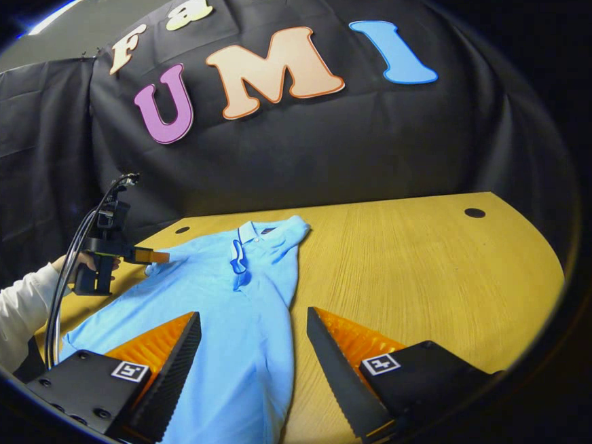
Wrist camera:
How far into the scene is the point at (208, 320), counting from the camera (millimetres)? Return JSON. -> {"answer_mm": 242}
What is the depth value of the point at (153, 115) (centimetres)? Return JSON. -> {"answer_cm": 56.1}
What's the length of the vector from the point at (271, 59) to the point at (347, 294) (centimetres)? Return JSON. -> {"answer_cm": 65.9}
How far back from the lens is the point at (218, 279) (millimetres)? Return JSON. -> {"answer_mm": 347}
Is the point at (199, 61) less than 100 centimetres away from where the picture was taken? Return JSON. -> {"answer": true}
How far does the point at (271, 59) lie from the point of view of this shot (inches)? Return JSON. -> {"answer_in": 17.5}
